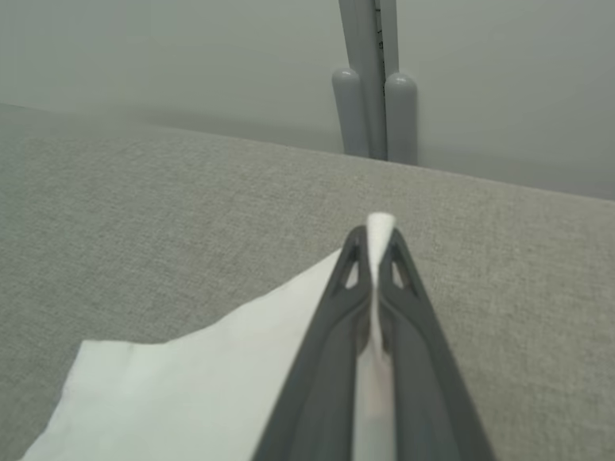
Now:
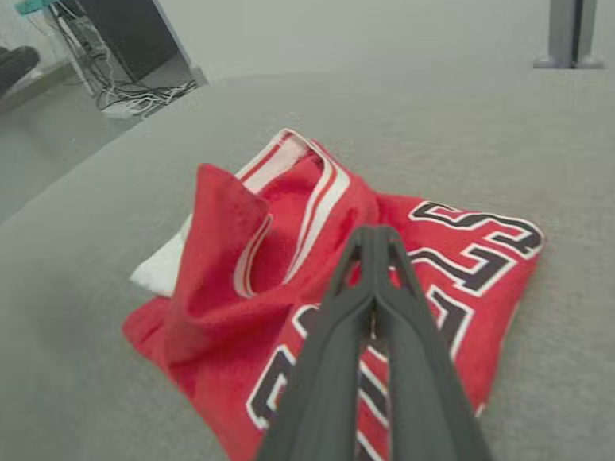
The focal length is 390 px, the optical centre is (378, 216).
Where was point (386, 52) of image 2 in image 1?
[156, 39]
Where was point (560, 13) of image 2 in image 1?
[357, 11]
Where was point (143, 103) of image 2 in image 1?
out of view
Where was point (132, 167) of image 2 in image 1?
out of view
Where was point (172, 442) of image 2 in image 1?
out of view
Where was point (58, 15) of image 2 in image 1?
out of view
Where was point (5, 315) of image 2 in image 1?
out of view
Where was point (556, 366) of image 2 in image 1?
out of view
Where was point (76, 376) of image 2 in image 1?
out of view
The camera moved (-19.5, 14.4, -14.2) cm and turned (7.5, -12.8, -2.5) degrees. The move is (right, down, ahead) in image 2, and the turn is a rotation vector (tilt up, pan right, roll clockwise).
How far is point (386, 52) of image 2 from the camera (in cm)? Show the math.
Same point in image 1: (156, 39)
Lens distortion: small
Without the rotation = (156, 39) rotated by (-7.5, 12.8, 2.5) degrees = (273, 104)
Shift in x = 273 - 386 = -113 px
Pixels from centre = 273 - 378 = -105 px
Depth = (focal length · move right - pixels from centre · move ahead) / shift = (390 · (-19.5) - (-105) · (-14.2)) / (-113) = (-7605 - 1491) / (-113) = -9096 / (-113) = 80.5 cm
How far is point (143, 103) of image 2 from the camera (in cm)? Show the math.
Same point in image 1: out of view, so can't triangulate
Depth by eye ≈ 161.9 cm
